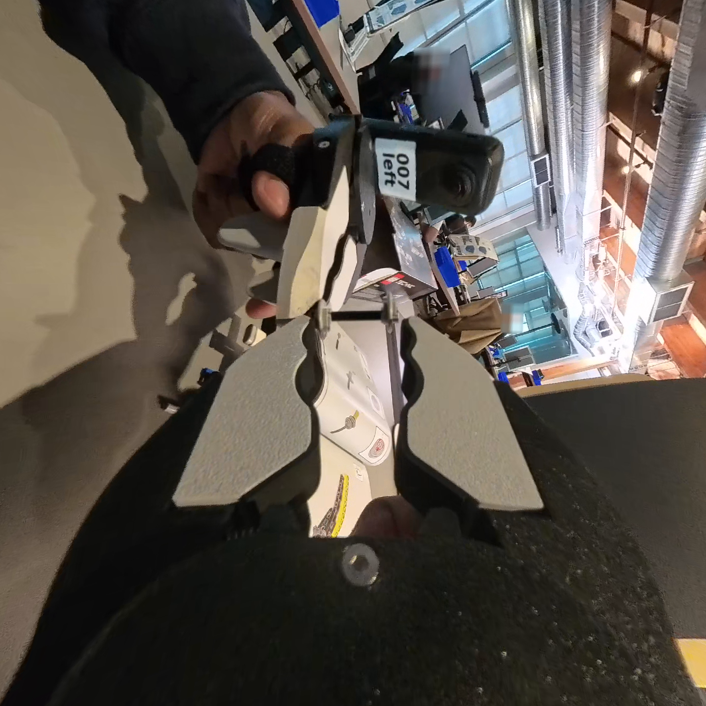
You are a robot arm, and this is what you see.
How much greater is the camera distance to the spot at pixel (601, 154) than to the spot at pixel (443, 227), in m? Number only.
1.45
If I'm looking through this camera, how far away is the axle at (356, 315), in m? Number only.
0.15
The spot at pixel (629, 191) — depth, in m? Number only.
4.26
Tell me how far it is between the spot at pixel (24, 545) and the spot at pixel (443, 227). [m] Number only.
3.24
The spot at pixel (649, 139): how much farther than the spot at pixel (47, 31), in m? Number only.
3.21
